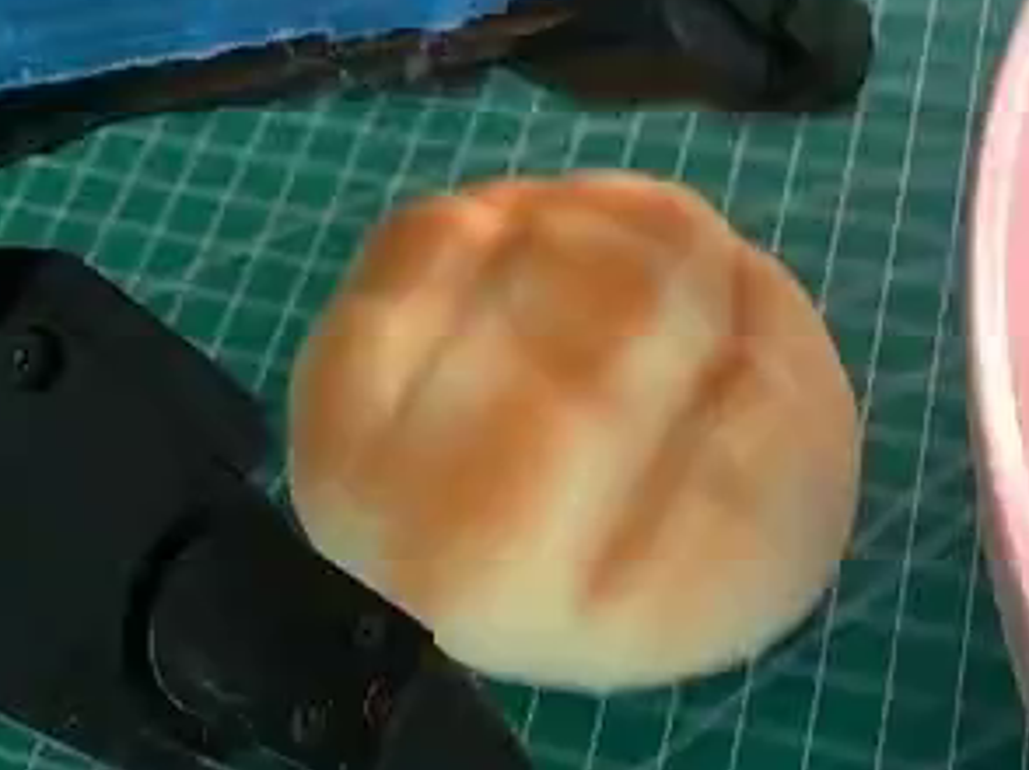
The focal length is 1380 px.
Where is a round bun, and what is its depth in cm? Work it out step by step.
Location: (568, 425)
Edge pixels: (575, 173), (575, 687)
Span in pixels = 687 − 173 = 514 px
True span ≈ 6.8 cm
Distance = focal length × true span / span in pixels = 1380 × 6.8 / 514 = 18.3 cm
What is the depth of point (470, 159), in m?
0.248
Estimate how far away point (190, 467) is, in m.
0.089
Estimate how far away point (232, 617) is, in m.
0.090
